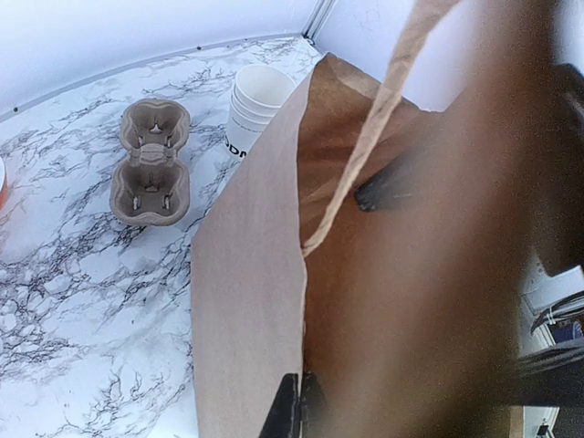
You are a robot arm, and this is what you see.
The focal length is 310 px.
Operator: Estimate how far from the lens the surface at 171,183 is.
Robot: 16.2 in
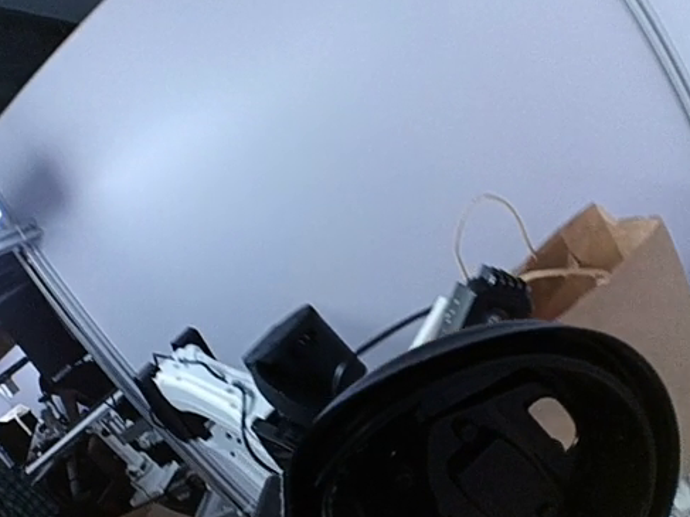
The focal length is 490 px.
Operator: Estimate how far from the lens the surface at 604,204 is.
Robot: 26.3 in
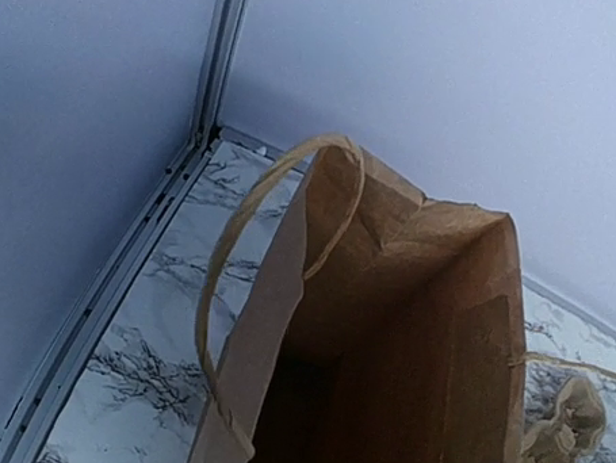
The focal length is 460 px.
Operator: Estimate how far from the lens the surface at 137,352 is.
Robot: 17.3 in
